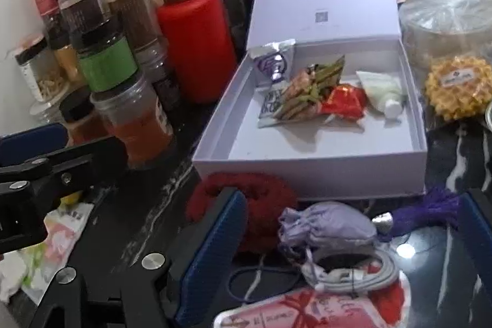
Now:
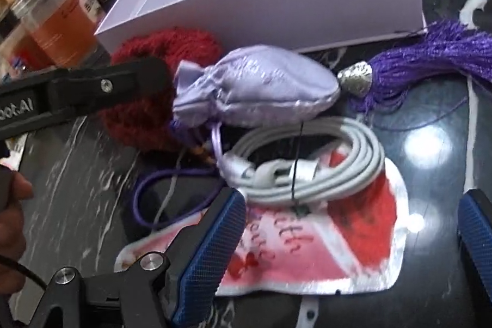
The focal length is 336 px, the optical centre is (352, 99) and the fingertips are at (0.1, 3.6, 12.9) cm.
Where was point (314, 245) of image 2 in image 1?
[360, 313]
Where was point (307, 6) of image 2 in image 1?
[354, 176]
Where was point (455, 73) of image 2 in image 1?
[440, 222]
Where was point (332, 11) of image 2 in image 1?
[369, 180]
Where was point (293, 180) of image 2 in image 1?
[352, 279]
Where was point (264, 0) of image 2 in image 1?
[325, 169]
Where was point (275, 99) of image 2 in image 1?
[346, 238]
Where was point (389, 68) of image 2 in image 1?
[402, 218]
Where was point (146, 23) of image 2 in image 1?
[236, 165]
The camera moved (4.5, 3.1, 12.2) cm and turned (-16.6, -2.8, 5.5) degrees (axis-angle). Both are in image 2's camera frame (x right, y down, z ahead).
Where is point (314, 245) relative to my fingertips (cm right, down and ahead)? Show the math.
Match in image 1: (360, 313)
Lens distortion: too large to triangulate
Estimated depth: about 12.4 cm
Right of the camera: about -1.5 cm
Down from the camera: about 5.7 cm
Offset = (right, down, depth) - fingertips = (-1.5, 5.7, 12.4) - (0.1, 3.6, 12.9) = (-1.6, 2.1, -0.5) cm
Is that point where the fingertips would close? no
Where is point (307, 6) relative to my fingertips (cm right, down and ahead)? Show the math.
Match in image 1: (354, 176)
Lens distortion: too large to triangulate
Estimated depth: about 17.7 cm
Right of the camera: about -2.4 cm
Down from the camera: about -5.1 cm
Offset = (right, down, depth) - fingertips = (-2.4, -5.1, 17.7) - (0.1, 3.6, 12.9) = (-2.5, -8.7, 4.8) cm
Is that point where the fingertips would close? no
